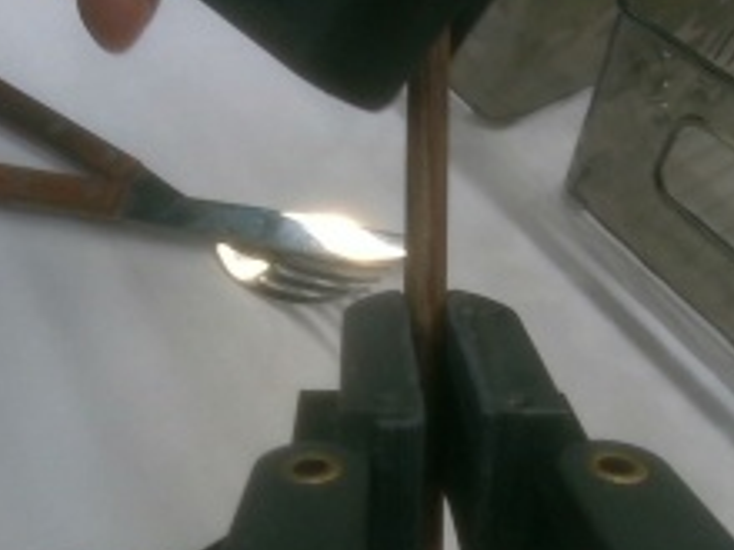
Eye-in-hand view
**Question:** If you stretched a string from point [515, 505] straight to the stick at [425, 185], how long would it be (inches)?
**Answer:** approx 1.5 in

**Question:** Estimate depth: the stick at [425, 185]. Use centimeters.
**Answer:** The stick at [425, 185] sits about 8.5 cm away.

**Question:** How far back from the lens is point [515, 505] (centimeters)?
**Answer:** Close to 7.4 cm.

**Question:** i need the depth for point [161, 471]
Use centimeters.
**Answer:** 20.0 cm from the camera.

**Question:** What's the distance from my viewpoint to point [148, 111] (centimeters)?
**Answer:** Around 28.7 cm.

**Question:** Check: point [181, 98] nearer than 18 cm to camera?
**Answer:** nope

